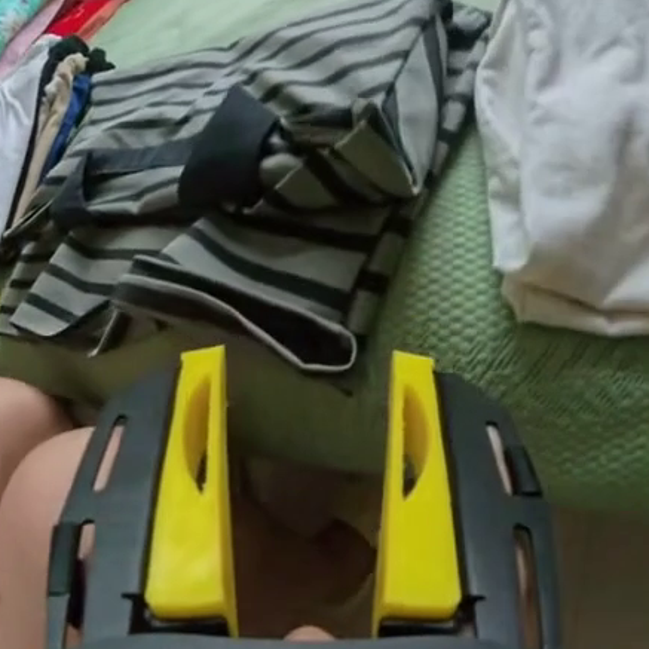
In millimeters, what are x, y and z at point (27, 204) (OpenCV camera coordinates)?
(-388, -168, 456)

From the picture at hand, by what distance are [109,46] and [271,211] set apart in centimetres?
85.3

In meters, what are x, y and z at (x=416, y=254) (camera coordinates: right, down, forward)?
(0.051, -0.039, 0.226)

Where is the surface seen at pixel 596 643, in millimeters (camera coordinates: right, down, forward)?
(410, 457, 417)

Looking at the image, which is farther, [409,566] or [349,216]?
[349,216]

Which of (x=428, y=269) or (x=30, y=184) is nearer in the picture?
(x=428, y=269)

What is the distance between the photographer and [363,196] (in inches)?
8.93

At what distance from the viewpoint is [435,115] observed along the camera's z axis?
24.1 centimetres

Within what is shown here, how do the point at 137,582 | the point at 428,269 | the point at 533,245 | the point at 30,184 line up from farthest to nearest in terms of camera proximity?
the point at 30,184 → the point at 428,269 → the point at 533,245 → the point at 137,582

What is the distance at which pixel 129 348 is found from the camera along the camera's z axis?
1.005 feet

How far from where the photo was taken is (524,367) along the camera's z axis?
19.4 cm

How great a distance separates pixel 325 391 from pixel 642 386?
0.171 m

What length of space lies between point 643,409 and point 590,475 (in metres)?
0.045

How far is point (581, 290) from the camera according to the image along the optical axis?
175 millimetres

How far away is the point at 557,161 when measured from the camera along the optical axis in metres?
0.176

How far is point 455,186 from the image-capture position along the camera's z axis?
0.236m

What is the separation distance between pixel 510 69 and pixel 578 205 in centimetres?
12.1

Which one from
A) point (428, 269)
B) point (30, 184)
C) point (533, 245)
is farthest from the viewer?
point (30, 184)

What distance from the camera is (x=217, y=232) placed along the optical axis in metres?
0.258

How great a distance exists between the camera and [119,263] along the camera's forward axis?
32.8cm

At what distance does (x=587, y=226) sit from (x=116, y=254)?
34.3cm

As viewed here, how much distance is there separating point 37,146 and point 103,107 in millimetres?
106

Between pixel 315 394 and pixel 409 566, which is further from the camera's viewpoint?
pixel 315 394
